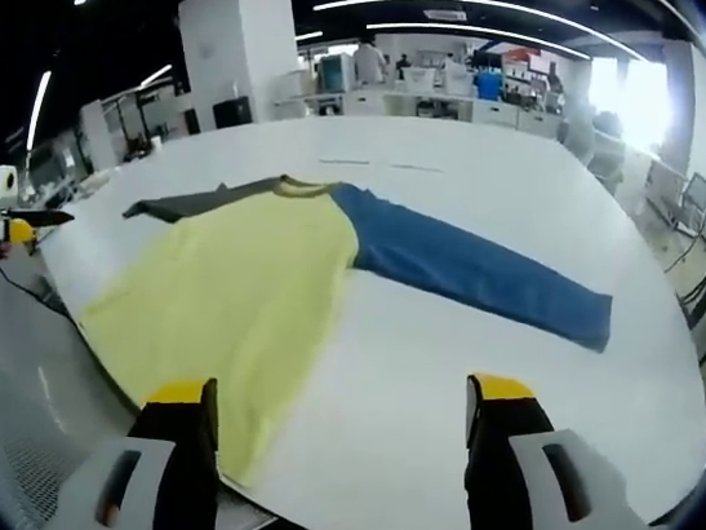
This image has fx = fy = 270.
The distance from the camera to the blue sleeve seen at [475, 268] is 28.2 cm.
Between the spot at [294, 332] and the spot at [154, 101], the greater distance from the camera belongs to the spot at [154, 101].
Along the optical axis, the spot at [336, 49] is offset behind the spot at [452, 75] by 235.1 cm.
Checking the spot at [391, 213] against the spot at [365, 137], the farther from the camera turns out to be the spot at [365, 137].
The distance from the camera to the spot at [288, 148] is 72.7 cm.
